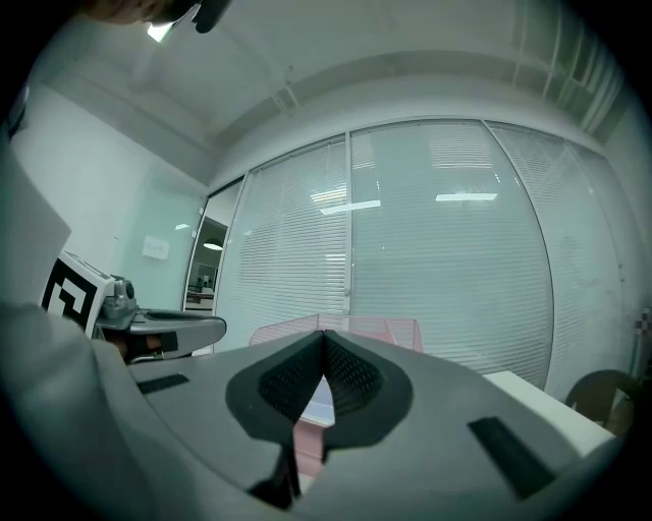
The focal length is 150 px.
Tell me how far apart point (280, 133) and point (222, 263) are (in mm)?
1501

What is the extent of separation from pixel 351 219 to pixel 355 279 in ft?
1.077

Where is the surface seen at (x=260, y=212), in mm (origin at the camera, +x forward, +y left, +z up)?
(1170, 531, 358)

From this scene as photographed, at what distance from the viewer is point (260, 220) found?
3.745 ft

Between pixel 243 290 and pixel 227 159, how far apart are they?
6.845 ft

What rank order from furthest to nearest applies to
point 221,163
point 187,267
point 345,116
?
point 221,163
point 187,267
point 345,116

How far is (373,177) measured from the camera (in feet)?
2.745

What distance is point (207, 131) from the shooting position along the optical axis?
165.5cm

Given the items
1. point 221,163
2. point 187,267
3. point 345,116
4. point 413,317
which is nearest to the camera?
point 413,317

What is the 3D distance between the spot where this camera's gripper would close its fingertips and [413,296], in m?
0.648

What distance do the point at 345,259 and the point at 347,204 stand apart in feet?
1.097

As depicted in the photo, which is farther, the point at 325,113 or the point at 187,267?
the point at 187,267

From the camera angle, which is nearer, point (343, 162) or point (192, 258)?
point (343, 162)

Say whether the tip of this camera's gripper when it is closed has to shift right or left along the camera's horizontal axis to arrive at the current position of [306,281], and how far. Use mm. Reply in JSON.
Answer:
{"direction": "left", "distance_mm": 102}

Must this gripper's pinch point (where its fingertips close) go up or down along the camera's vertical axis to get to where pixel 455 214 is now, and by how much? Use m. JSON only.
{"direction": "up", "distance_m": 0.256}

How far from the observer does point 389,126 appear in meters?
0.883

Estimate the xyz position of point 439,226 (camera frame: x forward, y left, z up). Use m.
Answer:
(0.624, -0.540, 0.141)

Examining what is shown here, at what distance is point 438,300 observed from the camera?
55.8 cm

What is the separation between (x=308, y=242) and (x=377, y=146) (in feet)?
2.660

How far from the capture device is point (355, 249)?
0.775 meters

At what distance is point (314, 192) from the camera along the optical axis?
99.9 cm

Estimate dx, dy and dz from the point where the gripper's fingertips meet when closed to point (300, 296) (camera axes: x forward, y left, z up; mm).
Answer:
(726, 136, -173)

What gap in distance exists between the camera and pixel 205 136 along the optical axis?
1.688 m

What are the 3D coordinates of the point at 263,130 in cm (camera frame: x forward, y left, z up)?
(164.4, 83.8, 169.0)

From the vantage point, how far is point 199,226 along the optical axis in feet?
5.614

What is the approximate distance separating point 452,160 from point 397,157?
334mm

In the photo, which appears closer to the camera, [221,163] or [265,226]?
[265,226]
